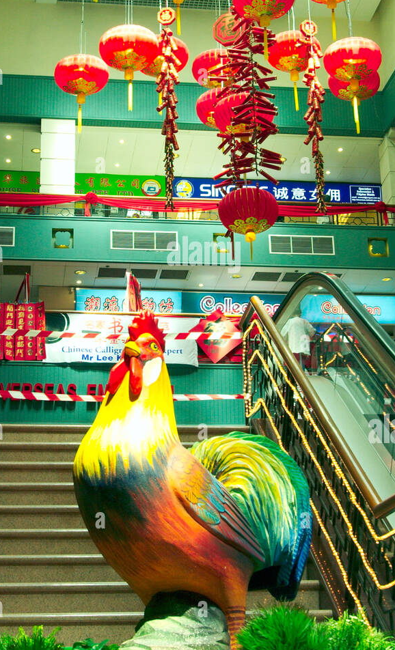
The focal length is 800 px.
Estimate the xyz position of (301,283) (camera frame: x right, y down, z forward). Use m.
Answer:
(0.74, -0.29, 5.67)

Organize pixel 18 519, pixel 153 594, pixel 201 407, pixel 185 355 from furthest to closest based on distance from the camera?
pixel 185 355 > pixel 201 407 > pixel 18 519 > pixel 153 594

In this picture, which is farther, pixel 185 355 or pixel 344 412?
pixel 185 355

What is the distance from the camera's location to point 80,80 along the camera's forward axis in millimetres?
10548

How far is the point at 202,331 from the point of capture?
10719 mm

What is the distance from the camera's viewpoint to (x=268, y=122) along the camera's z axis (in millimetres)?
7421

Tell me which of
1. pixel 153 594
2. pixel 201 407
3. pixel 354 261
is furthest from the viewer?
pixel 354 261

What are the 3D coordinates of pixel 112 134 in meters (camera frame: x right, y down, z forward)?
(-1.78, -3.99, 16.59)

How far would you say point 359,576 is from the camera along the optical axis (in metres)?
3.74

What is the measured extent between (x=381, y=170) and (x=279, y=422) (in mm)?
12215

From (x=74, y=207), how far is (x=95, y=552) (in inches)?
430

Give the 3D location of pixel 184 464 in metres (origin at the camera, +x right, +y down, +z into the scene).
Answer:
(-0.05, 0.51, 2.94)

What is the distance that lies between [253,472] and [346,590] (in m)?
0.93

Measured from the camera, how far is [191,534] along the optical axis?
113 inches

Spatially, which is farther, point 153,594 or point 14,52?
point 14,52

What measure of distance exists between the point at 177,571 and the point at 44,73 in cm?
1476

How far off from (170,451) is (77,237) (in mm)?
11807

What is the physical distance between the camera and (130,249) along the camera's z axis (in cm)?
1449

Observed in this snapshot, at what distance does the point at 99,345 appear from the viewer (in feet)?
32.8

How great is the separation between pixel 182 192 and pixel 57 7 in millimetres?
4768

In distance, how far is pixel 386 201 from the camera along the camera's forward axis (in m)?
16.2

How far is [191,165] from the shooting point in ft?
59.0

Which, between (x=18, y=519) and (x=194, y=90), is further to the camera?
(x=194, y=90)
